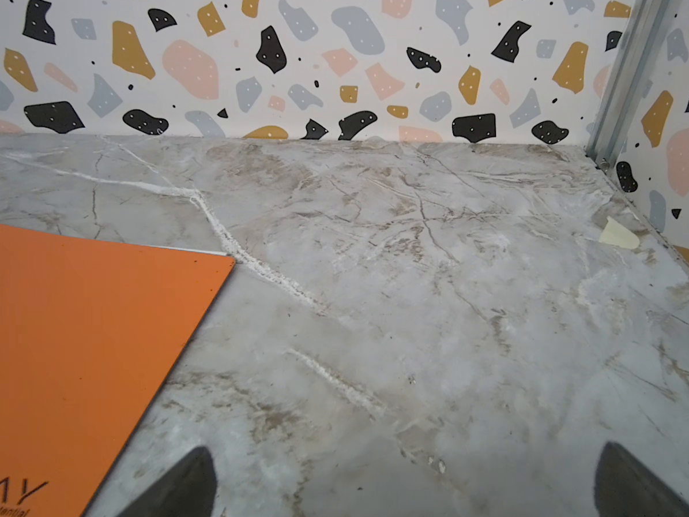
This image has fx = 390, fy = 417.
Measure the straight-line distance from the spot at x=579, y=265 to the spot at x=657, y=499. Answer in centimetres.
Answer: 24.8
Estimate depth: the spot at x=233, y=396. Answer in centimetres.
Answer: 22.4
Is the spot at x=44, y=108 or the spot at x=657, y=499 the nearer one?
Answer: spot at x=657, y=499
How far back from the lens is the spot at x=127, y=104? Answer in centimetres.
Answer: 49.2
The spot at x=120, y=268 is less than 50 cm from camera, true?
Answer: Yes
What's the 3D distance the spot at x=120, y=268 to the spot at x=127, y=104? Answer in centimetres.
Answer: 27.6
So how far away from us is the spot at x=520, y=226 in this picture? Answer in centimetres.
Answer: 31.6
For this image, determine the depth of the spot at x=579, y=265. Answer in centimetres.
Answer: 27.7
